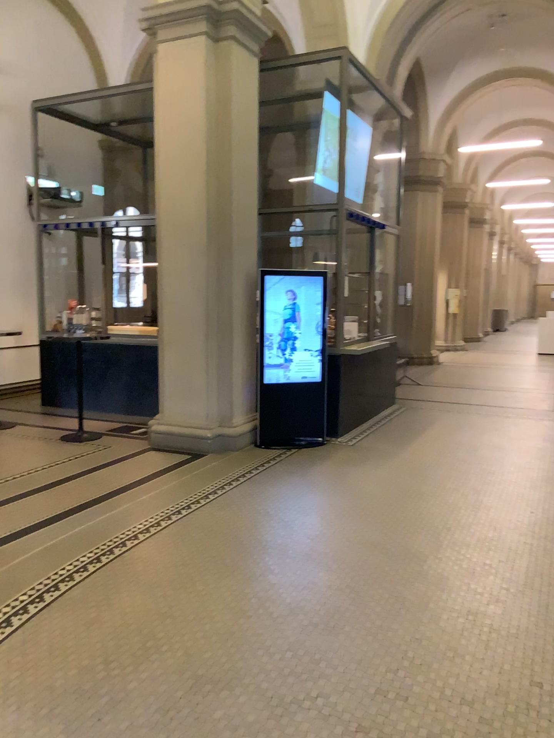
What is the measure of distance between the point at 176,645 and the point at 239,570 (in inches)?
30.3

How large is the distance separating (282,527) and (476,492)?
1.59 metres

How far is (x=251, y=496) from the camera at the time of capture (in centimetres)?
472

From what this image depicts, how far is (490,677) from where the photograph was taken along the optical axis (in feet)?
8.16

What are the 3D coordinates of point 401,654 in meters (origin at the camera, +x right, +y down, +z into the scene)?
(0.54, 1.26, 2.64)

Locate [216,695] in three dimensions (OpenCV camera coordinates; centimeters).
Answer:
(-23, 128, 236)

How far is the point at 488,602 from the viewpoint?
311 centimetres

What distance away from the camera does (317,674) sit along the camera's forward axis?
8.18 ft

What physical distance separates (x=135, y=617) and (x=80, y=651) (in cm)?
33

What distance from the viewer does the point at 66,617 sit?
2.91m

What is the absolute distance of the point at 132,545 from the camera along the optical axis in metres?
3.74

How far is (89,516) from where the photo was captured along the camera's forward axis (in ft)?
13.9

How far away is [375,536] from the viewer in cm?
393

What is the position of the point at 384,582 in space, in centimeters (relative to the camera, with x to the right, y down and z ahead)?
(58, 119, 331)

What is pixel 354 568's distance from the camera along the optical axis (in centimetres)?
348
